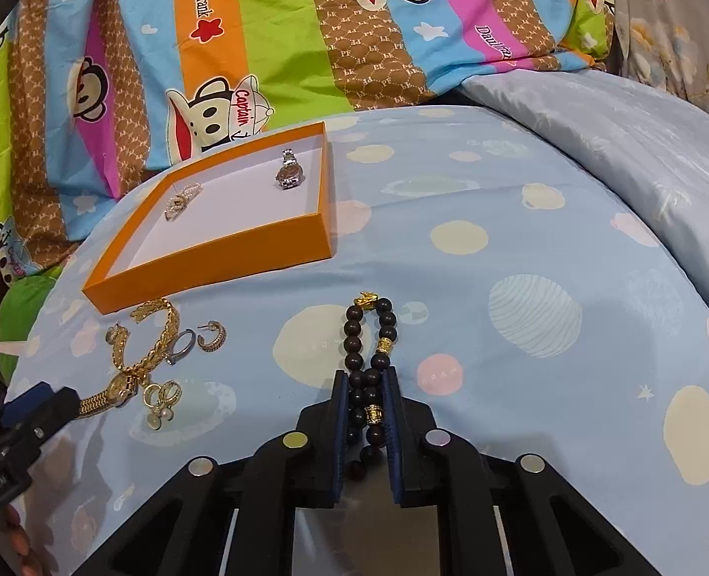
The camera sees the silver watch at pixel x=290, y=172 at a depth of 26.6 centimeters.
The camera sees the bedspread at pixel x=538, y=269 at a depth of 14.9 centimeters.
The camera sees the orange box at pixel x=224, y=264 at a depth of 17.8 centimeters.
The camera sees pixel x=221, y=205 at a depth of 27.3 centimeters.
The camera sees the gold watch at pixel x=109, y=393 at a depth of 14.2 centimeters.
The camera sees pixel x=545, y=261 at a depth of 15.2 centimeters.
